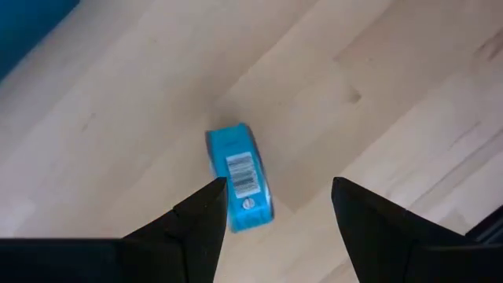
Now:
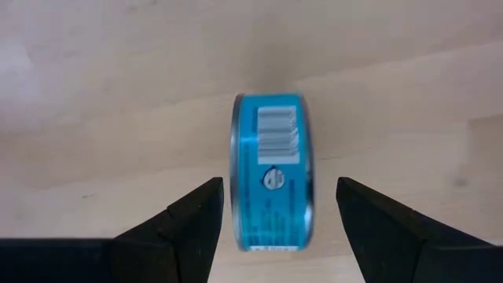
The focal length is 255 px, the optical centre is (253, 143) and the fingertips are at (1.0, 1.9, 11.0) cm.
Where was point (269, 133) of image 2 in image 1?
[238, 176]
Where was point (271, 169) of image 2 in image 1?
[245, 199]
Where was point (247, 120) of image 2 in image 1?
[220, 166]
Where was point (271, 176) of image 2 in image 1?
[246, 202]
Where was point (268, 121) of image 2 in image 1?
[235, 168]
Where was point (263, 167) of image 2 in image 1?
[241, 199]
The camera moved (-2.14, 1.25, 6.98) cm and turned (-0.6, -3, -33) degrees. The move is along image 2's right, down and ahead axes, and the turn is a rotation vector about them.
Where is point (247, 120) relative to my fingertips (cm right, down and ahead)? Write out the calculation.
Match in image 1: (220, 166)
Lens distortion: small
Corrected for the turn = (220, 166) rotated by (0.6, 3, 33) degrees = (226, 146)
Shift in y = 146 - 120 = 26 px
Pixels from centre = 146 - 143 = 3 px
Depth = (focal length * move down - pixels from centre * move ahead) / shift = (255 * 1.25 - 3 * 6.98) / 26 = (318.75 - 20.94) / 26 = 297.81 / 26 = 11.5 cm
Right of the camera = (x - centre x) * depth / focal length = (247 - 253) * 11.5 / 255 = -0.3 cm
Down from the camera = (y - centre y) * depth / focal length = (120 - 143) * 11.5 / 255 = -1.0 cm
From the fingertips = (right, down, depth) - fingertips = (-0.3, -1.0, 11.5) - (1.0, 1.9, 11.0) = (-1.3, -2.9, 0.5) cm
If I closed now, would that point be between the fingertips? no
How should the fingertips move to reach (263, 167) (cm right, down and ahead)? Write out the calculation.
Match in image 1: (241, 199)
Lens distortion: small
Corrected for the turn = (241, 199) rotated by (0.6, 3, 33) degrees = (226, 184)
Shift in x = 226 - 263 = -37 px
Pixels from centre = 226 - 253 = -27 px
Depth = (focal length * move right - pixels from centre * move ahead) / shift = (255 * (-2.14) - (-27) * 6.98) / (-37) = (-545.7 - (-188.46)) / (-37) = -357.24 / (-37) = 9.7 cm
Right of the camera = (x - centre x) * depth / focal length = (263 - 253) * 9.7 / 255 = 0.4 cm
Down from the camera = (y - centre y) * depth / focal length = (167 - 143) * 9.7 / 255 = 0.9 cm
From the fingertips = (right, down, depth) - fingertips = (0.4, 0.9, 9.7) - (1.0, 1.9, 11.0) = (-0.6, -1.0, -1.3) cm
If I closed now, would that point be between the fingertips? maybe
